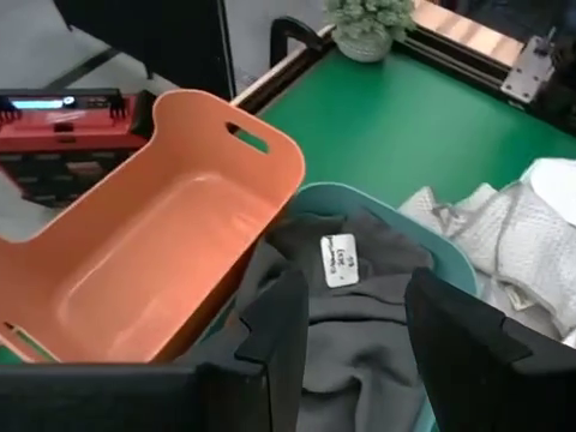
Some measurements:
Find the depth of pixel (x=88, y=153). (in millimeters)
Maybe 1227 mm.
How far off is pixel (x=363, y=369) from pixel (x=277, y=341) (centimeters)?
They're about 24.4 cm apart.
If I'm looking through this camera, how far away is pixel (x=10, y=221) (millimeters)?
1448 mm or so.
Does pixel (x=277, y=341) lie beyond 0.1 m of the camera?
no
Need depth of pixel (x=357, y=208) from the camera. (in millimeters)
Roughly 378 mm from the viewpoint.
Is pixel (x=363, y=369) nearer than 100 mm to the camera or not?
no
